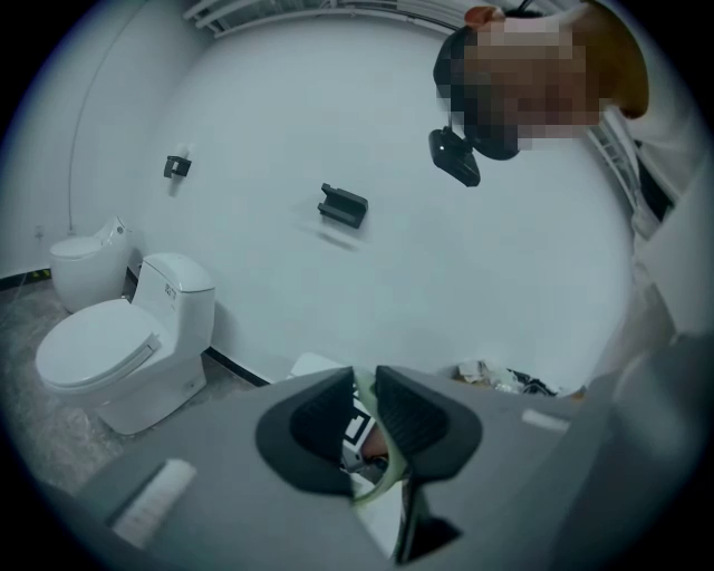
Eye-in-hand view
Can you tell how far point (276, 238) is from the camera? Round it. 0.68 m.
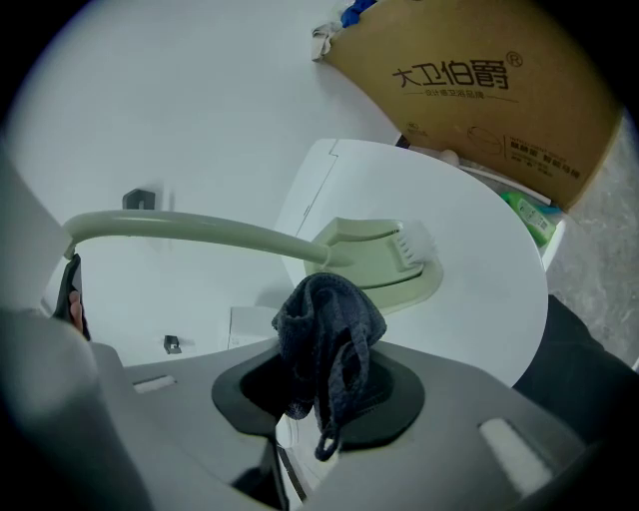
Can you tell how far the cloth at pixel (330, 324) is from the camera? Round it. 0.08 m.
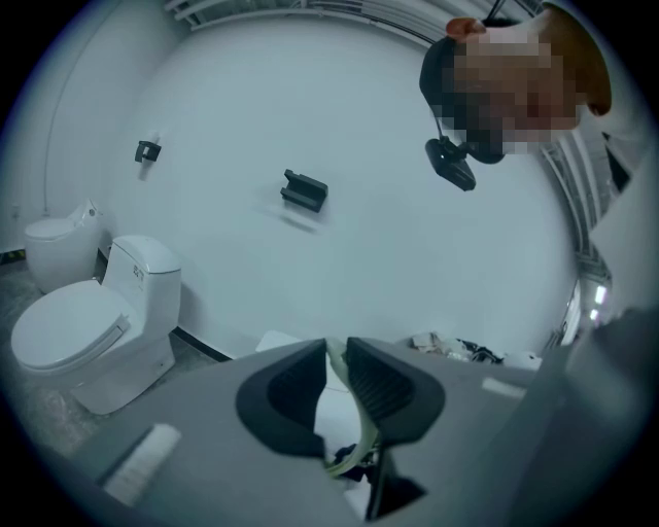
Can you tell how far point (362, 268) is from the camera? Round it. 0.68 m.
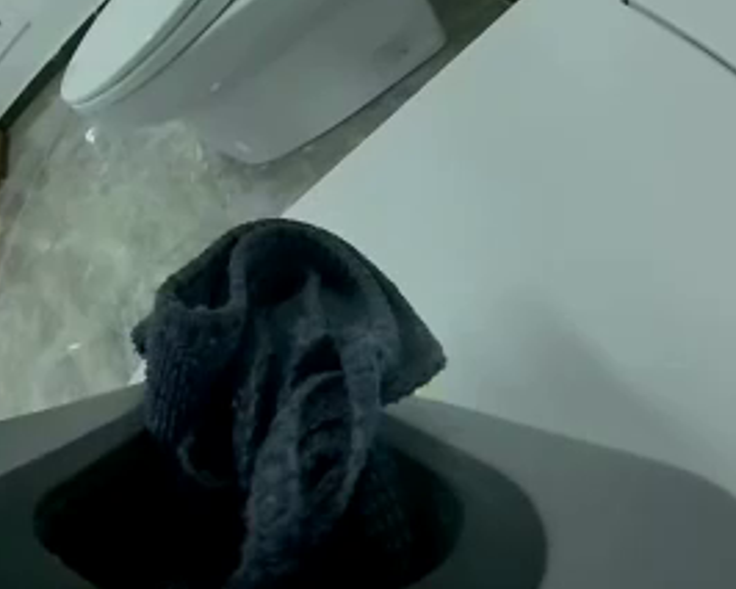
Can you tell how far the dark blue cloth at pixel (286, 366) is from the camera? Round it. 0.09 m.
